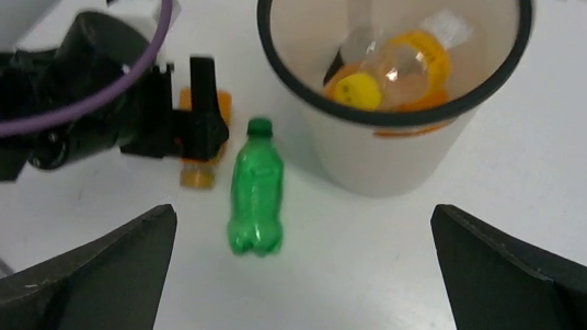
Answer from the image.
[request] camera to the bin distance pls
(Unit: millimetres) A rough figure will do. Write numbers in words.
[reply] Three hundred sixty-one millimetres.
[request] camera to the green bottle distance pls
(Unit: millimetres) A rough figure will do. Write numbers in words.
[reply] Four hundred seventy-five millimetres.
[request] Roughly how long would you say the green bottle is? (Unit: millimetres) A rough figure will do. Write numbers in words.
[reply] One hundred fifty-seven millimetres.
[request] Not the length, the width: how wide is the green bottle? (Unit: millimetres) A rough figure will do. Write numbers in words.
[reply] Fifty-nine millimetres.
